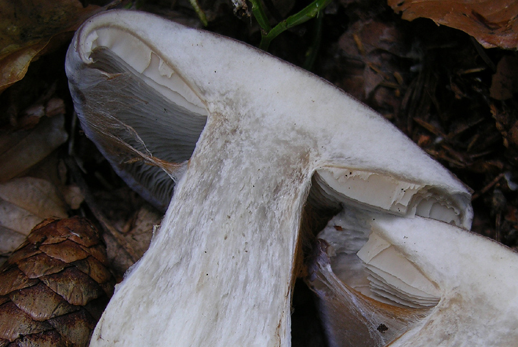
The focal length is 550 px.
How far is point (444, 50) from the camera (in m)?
0.156
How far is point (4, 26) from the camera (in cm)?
13.5
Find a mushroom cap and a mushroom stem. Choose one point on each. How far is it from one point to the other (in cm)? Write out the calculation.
Mushroom cap: at (257, 98), depth ≈ 11.7 cm
Mushroom stem: at (217, 255), depth ≈ 11.3 cm
Difference across the image ≈ 3.4 cm
Depth difference = 11.7 - 11.3 = 0.4 cm
Total distance = √(difference across the image² + depth difference²) = √(3.4² + 0.4²) = 3.4 cm
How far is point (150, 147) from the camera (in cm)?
15.1
